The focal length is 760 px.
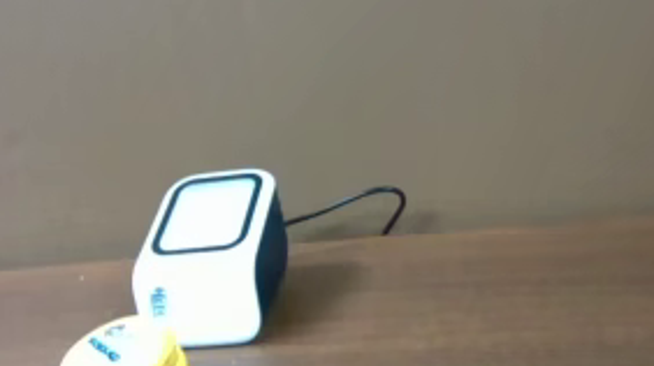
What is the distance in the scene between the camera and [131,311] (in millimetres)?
606

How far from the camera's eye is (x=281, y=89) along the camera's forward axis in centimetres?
63.6

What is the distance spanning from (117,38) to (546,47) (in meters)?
0.349

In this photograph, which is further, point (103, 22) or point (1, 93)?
point (1, 93)

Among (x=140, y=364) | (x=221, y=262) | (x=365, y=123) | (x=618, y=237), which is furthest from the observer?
(x=365, y=123)

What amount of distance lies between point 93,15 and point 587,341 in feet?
1.536

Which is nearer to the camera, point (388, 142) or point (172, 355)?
point (172, 355)

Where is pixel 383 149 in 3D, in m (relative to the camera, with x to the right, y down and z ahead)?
(0.049, -0.027, 0.634)

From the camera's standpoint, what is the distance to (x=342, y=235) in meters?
0.674

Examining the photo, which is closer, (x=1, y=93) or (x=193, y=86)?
(x=193, y=86)

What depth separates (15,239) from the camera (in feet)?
2.477

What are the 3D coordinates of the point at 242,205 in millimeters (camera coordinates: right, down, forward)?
(-59, 17, 555)

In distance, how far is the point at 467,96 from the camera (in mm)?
601

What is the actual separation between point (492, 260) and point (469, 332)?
0.100 metres

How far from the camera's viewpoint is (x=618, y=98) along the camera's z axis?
57.2 centimetres

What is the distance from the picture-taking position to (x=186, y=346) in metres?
0.531

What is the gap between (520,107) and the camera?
1.948 feet

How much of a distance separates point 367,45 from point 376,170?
0.105 metres

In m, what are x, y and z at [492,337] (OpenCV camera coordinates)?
(0.106, 0.098, 0.464)

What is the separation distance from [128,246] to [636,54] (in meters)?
0.481

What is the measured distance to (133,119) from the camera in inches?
26.70

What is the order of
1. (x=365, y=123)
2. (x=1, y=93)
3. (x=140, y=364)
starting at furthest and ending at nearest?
1. (x=1, y=93)
2. (x=365, y=123)
3. (x=140, y=364)

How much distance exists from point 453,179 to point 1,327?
387 mm
